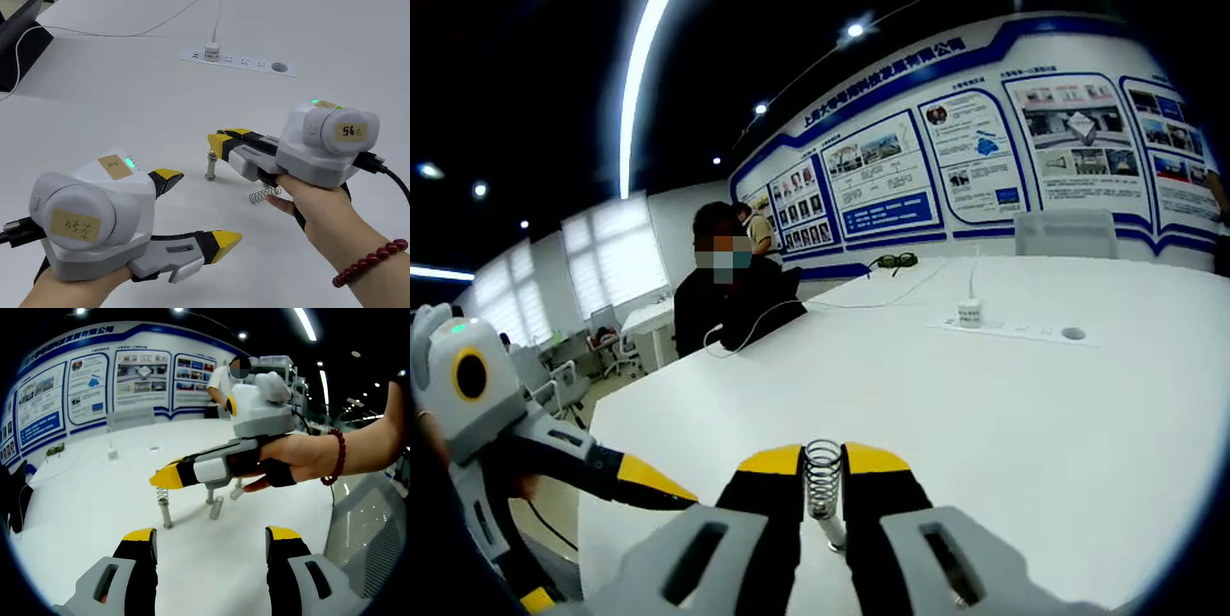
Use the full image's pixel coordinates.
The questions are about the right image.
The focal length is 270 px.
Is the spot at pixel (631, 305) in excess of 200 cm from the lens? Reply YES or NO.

YES

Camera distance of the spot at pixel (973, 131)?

About 142.3 cm.

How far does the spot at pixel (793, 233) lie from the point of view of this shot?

Maybe 353.4 cm.

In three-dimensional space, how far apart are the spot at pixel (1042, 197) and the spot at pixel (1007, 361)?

Just about 186.4 cm.

